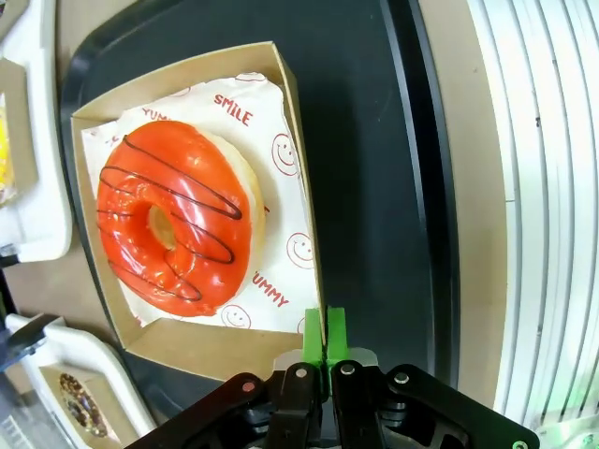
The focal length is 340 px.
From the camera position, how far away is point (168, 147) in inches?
4.81

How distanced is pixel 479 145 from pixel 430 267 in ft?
0.222

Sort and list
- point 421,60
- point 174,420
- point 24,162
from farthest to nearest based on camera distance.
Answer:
point 24,162 → point 421,60 → point 174,420

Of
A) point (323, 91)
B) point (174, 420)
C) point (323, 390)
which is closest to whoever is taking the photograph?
point (174, 420)

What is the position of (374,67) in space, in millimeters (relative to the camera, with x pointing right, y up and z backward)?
(38, 82, -155)

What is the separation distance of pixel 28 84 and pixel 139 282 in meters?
0.279

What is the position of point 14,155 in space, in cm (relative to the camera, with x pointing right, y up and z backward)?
(-26.5, 6.9, -23.0)

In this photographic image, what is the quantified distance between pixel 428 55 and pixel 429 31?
0.56 inches

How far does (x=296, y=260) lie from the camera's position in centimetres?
14.7

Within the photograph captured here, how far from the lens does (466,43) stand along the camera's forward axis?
0.441 ft

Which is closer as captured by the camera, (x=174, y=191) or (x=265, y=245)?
(x=174, y=191)

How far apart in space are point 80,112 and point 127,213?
0.065m

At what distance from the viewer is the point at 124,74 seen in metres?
0.203

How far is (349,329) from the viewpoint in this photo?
0.195 m

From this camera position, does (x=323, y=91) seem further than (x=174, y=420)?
Yes

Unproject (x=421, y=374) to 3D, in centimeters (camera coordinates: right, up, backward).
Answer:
(3.8, -4.5, -9.4)

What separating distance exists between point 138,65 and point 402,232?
8.00 inches

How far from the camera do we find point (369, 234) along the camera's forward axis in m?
0.177

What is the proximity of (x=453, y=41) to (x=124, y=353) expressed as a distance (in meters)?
0.339

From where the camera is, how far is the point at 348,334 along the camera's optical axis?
19.6 cm

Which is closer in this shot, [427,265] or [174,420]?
[174,420]

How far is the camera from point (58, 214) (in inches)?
8.92

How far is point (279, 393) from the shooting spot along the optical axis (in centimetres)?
9.5
